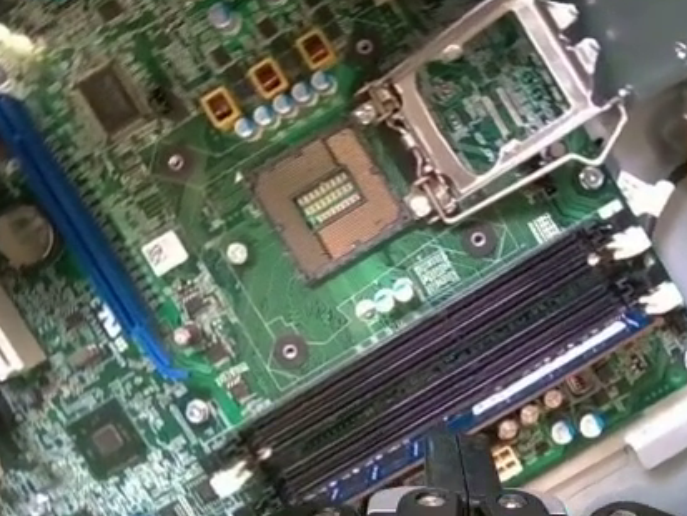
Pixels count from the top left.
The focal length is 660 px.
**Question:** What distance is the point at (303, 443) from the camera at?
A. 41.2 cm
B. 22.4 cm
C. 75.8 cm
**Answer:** B

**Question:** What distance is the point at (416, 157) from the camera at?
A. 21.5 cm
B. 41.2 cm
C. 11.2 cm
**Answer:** A

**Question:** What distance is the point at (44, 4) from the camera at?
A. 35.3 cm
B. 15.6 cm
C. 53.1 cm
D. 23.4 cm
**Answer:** D

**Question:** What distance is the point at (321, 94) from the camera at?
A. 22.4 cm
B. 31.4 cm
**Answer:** A

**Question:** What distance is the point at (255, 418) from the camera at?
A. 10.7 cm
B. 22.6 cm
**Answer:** B

